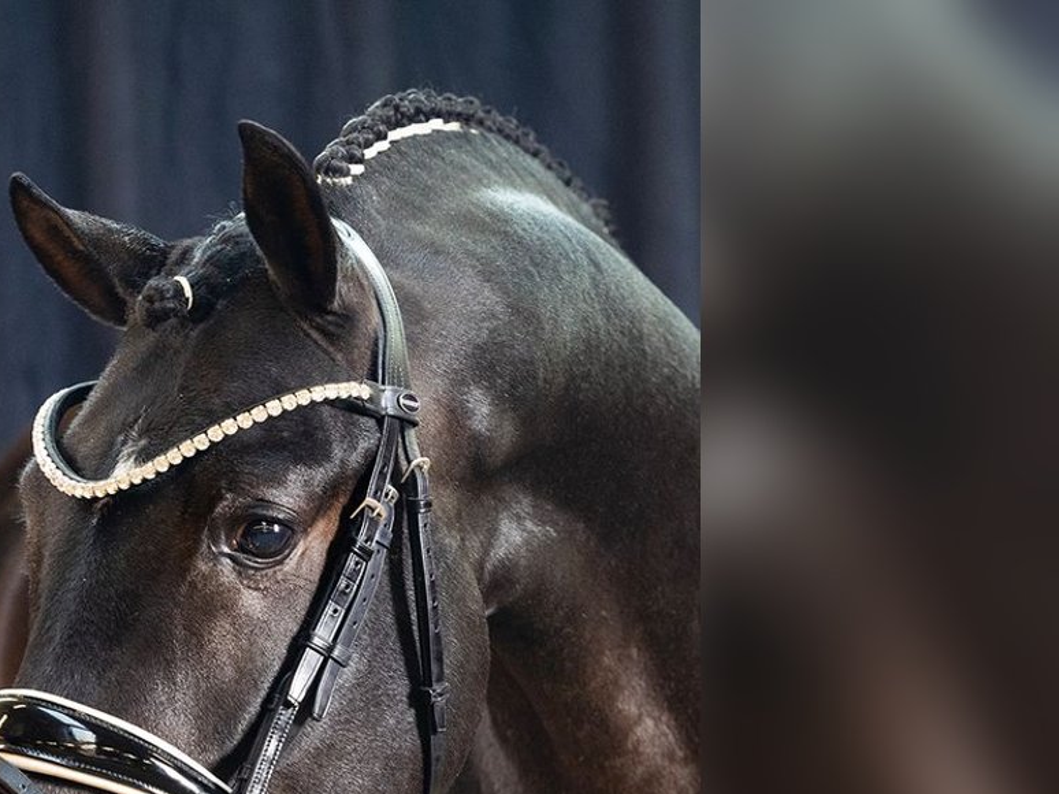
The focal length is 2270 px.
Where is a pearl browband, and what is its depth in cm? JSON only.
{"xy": [184, 446], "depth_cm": 140.9}
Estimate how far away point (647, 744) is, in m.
1.728
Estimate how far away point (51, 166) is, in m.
1.861
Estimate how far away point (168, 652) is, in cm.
140.3
